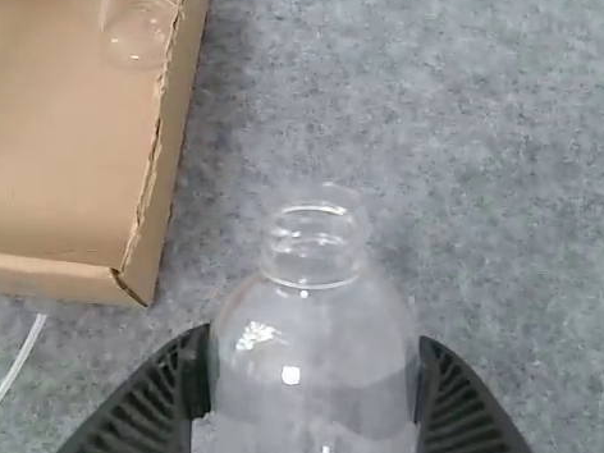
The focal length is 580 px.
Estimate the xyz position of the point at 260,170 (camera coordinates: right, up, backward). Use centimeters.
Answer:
(-1.9, 2.6, -27.1)

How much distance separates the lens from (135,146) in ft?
0.900

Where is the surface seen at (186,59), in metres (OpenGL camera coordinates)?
(-0.050, 0.072, -0.256)

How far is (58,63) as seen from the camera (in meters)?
0.291

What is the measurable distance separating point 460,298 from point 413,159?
70mm

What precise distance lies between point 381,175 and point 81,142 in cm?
14.1

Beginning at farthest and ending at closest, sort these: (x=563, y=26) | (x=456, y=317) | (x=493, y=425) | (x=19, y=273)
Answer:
(x=563, y=26) > (x=456, y=317) > (x=19, y=273) > (x=493, y=425)

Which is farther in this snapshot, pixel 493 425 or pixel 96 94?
pixel 96 94

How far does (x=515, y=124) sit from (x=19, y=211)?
0.767 ft

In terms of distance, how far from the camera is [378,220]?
0.858 ft

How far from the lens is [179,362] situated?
11.9 centimetres

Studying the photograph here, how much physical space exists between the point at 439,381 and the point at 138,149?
0.665 feet

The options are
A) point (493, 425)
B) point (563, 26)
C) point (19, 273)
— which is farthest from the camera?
point (563, 26)

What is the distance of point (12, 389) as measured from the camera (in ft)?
0.760

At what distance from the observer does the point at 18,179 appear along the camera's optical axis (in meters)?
0.267

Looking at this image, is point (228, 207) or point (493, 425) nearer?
point (493, 425)

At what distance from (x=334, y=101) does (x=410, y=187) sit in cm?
5.7

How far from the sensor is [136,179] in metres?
0.268

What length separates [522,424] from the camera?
0.748 ft

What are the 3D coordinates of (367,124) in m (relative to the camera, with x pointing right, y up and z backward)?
(0.032, 0.049, -0.281)

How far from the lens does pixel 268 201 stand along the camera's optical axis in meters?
0.265

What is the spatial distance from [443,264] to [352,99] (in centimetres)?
9.4

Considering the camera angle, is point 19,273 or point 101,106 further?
point 101,106
